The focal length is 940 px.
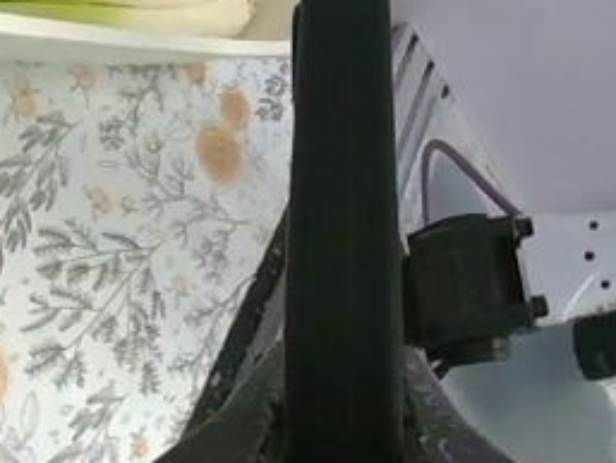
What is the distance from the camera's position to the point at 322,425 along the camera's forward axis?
9.2cm

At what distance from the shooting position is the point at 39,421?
439 millimetres

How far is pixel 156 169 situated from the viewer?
542mm

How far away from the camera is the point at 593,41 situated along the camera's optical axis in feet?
2.647

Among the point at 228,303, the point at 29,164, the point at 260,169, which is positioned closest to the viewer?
the point at 29,164

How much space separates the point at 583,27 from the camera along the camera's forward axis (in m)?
0.799

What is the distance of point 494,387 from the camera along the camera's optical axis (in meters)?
0.800

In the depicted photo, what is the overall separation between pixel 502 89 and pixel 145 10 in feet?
1.477

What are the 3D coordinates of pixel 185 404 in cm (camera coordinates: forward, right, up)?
(51.4, -6.6, -9.4)

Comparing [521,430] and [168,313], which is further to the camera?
[521,430]

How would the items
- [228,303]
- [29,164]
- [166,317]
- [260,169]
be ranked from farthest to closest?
[260,169] > [228,303] > [166,317] > [29,164]

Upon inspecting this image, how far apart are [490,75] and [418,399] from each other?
2.557 feet

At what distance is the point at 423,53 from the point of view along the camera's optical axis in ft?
2.800

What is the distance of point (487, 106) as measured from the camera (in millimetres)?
887

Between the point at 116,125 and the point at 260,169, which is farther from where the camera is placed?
the point at 260,169

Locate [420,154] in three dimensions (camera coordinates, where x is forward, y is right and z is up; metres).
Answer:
(0.803, 0.097, 0.066)

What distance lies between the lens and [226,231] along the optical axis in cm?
57.7

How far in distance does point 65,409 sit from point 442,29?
1.725 feet

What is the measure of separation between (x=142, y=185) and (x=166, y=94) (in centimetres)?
6.6

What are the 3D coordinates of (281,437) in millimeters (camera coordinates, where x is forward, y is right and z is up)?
(107, -3, -23)

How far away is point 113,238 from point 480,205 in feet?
1.498

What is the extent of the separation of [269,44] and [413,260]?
15.5 cm
